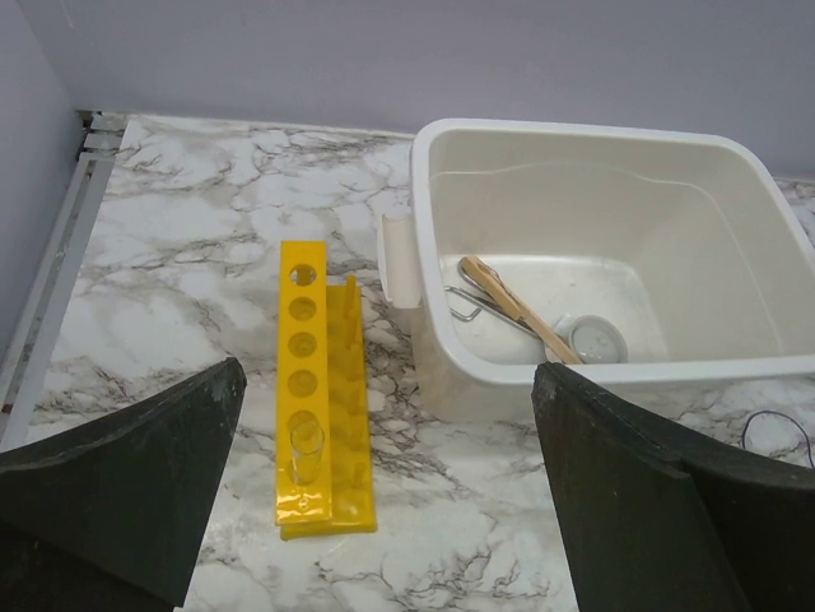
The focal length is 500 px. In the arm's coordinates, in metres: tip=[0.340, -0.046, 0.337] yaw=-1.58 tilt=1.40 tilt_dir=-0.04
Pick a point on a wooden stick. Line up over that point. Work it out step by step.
Wooden stick: at (516, 309)
Where the gripper would land: (339, 518)
Offset right in the picture ~ 0.167 m
Offset up in the picture ~ 0.204 m
Picture right, in the arm's axes = (cos(yaw), sin(yaw)) = (cos(-1.58), sin(-1.58)) = (-0.009, -1.000)
Picture up, in the arm's axes = (-sin(yaw), cos(yaw)) = (1.000, -0.009)
Move = offset right * picture right + offset up * picture up = 0.167 * (-0.009, -1.000) + 0.204 * (1.000, -0.009) = (0.202, -0.169) m
Goal = tip + move = (0.340, -0.046) + (0.202, -0.169) = (0.542, -0.215) m
Length of the move = sqrt(0.202**2 + (-0.169)**2) = 0.263 m
Lined up already (within 0.02 m)? 0.263 >= 0.02, so no
